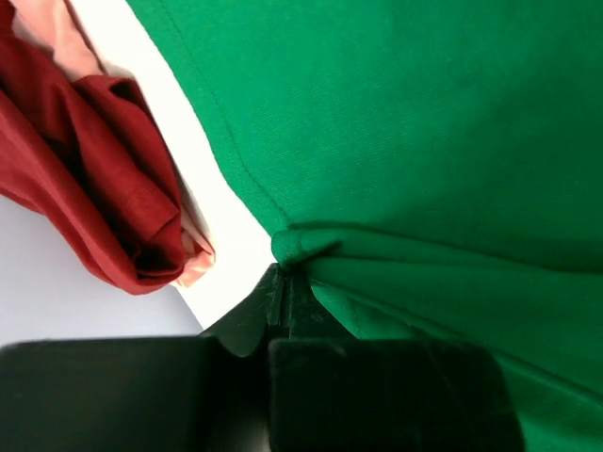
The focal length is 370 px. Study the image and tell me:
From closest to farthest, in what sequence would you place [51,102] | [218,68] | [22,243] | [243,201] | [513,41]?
[513,41] < [218,68] < [243,201] < [51,102] < [22,243]

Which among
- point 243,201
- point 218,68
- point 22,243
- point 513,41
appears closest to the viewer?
point 513,41

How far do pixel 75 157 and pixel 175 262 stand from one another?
86mm

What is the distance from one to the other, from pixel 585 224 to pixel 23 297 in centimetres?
48.5

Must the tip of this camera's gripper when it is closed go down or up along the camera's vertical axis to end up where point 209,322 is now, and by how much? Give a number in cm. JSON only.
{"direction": "down", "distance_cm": 8.6}

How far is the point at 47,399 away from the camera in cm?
3.1

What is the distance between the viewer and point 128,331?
441mm

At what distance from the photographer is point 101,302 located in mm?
428

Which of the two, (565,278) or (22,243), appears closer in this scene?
(565,278)

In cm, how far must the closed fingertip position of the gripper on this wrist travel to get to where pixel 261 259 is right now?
5.4

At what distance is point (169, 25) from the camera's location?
13.8 centimetres

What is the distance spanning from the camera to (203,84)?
142mm

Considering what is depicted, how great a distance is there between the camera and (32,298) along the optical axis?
39.6 cm

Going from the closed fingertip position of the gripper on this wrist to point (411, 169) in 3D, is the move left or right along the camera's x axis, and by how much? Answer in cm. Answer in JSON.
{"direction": "right", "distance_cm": 3.4}

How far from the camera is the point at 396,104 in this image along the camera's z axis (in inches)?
3.52

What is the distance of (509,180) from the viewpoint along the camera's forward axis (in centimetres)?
8.1

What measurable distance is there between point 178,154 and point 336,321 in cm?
16.0

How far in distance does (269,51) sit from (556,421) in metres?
0.134

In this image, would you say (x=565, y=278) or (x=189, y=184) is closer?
(x=565, y=278)

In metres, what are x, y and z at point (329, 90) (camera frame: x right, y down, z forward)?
(0.007, -0.039, 0.101)

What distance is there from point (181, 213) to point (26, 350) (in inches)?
7.98

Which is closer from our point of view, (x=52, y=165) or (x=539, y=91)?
(x=539, y=91)

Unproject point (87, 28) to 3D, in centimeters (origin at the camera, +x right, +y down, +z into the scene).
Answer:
(-12.6, -11.7, 21.1)

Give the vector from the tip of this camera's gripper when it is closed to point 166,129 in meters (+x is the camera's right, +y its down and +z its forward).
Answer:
(-0.071, -0.073, 0.054)

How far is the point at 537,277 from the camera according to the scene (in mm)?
86

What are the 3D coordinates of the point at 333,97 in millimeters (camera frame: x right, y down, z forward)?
(8, -37, 101)

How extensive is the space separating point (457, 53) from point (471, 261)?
0.051m
